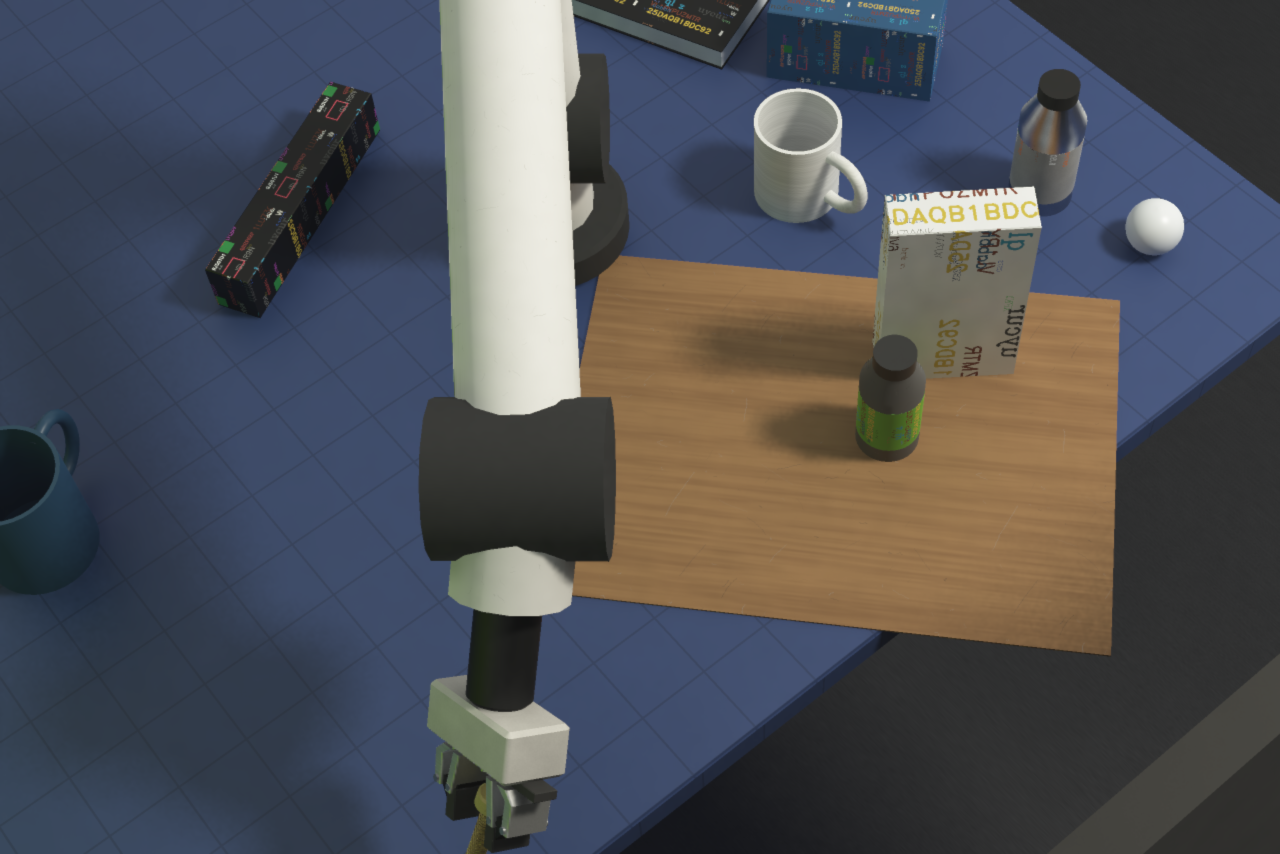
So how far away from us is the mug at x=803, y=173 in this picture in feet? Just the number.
4.8
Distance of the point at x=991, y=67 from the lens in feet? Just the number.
5.3
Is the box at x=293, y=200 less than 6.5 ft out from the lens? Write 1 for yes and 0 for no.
1
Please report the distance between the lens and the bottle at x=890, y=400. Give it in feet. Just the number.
4.4
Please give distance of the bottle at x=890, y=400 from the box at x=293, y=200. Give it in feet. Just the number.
1.6
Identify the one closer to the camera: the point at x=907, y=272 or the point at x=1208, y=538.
point at x=907, y=272
